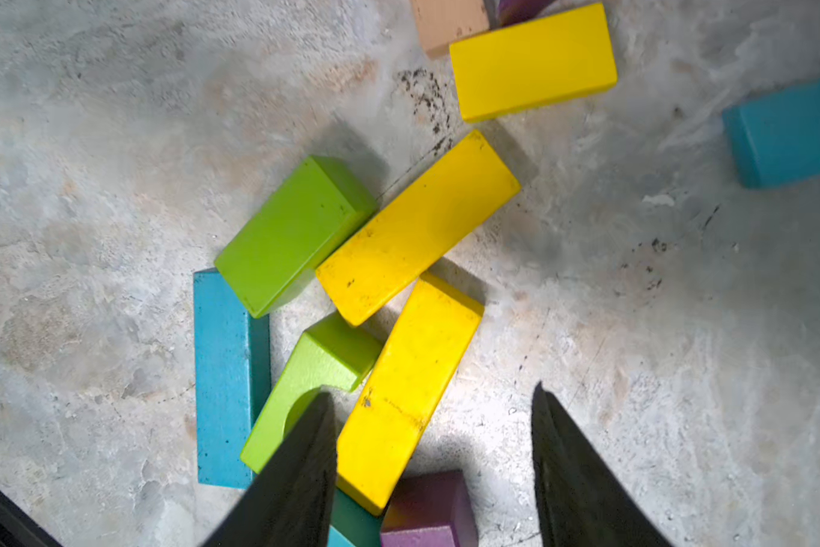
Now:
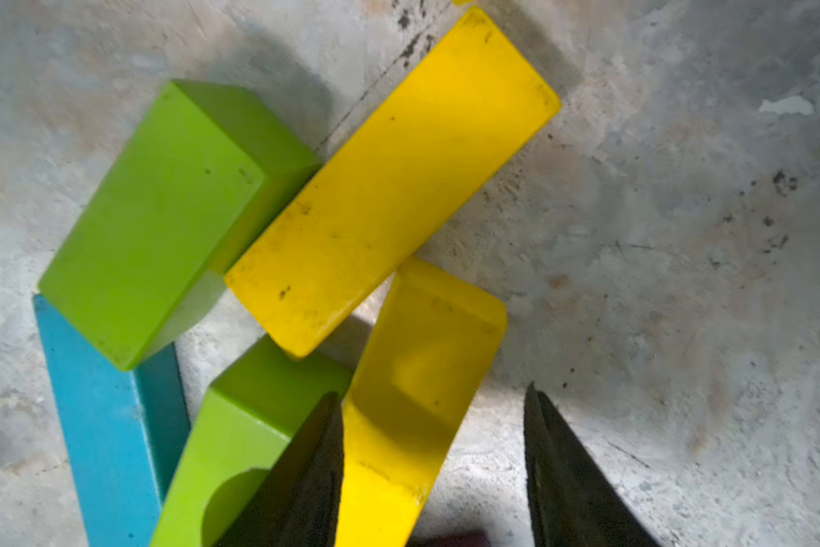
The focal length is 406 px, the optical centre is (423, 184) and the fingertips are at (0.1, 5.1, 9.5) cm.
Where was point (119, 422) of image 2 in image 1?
[234, 360]
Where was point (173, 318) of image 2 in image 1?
[286, 291]
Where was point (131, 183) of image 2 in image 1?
[278, 208]
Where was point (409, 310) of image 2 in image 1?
[424, 304]
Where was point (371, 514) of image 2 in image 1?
[387, 436]
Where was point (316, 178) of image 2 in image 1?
[377, 215]
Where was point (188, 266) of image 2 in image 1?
[302, 259]
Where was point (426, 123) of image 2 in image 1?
[443, 190]
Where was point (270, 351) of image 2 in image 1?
[336, 320]
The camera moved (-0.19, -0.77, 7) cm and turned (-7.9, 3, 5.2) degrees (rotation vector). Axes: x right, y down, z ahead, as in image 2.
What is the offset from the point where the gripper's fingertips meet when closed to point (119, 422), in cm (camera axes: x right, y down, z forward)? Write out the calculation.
In image 1: (234, 360)
Lens distortion: small
With the camera's turn undone = (234, 360) rotated by (7.9, -3, -5.2) degrees = (232, 317)
Parallax in x = 232 - 119 = 113 px
Pixels from centre = 232 - 423 = -191 px
Depth = (focal length × move right - pixels from centre × move ahead) / parallax = (406 × (-0.19) - (-191) × 7) / 113 = (-77.14 - (-1337)) / 113 = 1259.86 / 113 = 11.1 cm
Right of the camera ≈ -8.4 cm
Down from the camera ≈ 6.1 cm
From the fingertips = (right, down, depth) - fingertips = (-8.4, 6.1, 11.1) - (0.1, 5.1, 9.5) = (-8.5, 1.0, 1.6) cm
If I closed now, would that point be between the fingertips? no
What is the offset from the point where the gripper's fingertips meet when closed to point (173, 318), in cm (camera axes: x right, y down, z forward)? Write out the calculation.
In image 1: (286, 291)
Lens distortion: small
With the camera's turn undone = (286, 291) rotated by (7.9, -3, -5.2) degrees = (274, 247)
Parallax in x = 274 - 173 = 101 px
Pixels from centre = 274 - 423 = -149 px
Depth = (focal length × move right - pixels from centre × move ahead) / parallax = (406 × (-0.19) - (-149) × 7) / 101 = (-77.14 - (-1043)) / 101 = 965.86 / 101 = 9.6 cm
Right of the camera ≈ -5.9 cm
Down from the camera ≈ 2.9 cm
From the fingertips = (right, down, depth) - fingertips = (-5.9, 2.9, 9.6) - (0.1, 5.1, 9.5) = (-6.0, -2.2, 0.1) cm
If I closed now, would that point be between the fingertips? no
